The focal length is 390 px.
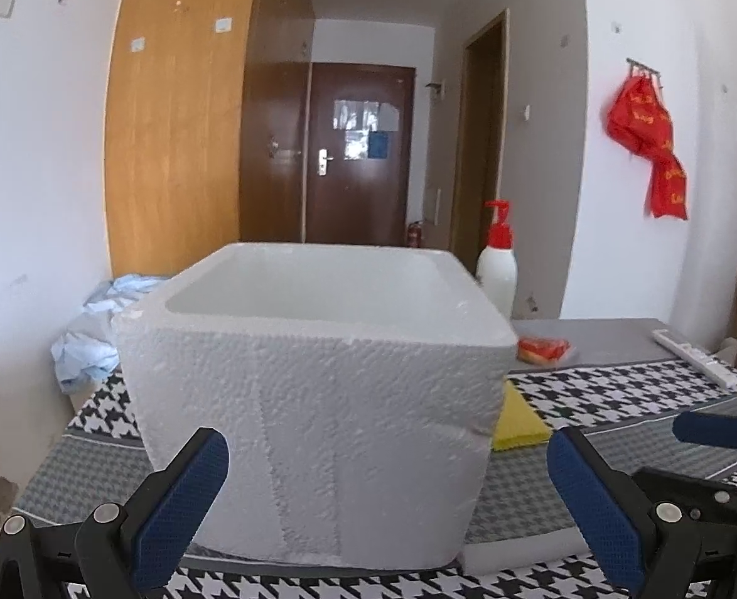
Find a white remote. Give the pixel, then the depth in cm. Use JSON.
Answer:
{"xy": [697, 360], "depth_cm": 42.8}

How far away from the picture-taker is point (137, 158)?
1222mm

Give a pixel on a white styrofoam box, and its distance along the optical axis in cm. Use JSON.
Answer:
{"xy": [314, 382], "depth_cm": 14.9}

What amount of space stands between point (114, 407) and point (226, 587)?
249 millimetres

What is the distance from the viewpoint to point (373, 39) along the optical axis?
3290mm

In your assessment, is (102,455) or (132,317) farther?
(102,455)

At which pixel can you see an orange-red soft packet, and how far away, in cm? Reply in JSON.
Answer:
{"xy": [543, 350], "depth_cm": 45.4}

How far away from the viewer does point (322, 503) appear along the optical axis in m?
0.173

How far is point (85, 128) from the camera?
103.3cm

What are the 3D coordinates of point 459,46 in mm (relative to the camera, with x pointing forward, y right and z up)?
(2587, 708, 2060)

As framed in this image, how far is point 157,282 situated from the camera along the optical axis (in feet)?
4.382

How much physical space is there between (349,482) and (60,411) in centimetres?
131.2

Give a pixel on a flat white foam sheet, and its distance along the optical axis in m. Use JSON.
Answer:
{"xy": [521, 552], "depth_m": 0.199}

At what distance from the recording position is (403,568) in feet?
0.639

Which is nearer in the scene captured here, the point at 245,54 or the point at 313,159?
the point at 245,54

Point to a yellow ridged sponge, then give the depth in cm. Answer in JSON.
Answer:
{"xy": [518, 420], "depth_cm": 33.2}

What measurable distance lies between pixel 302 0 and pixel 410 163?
199.1 cm

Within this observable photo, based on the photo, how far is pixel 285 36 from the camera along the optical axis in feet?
6.014

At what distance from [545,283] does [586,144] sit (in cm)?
64.0

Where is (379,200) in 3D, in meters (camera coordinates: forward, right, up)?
(3.860, 0.107, 1.009)

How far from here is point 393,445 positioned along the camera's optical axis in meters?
0.160

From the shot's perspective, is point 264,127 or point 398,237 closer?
point 264,127
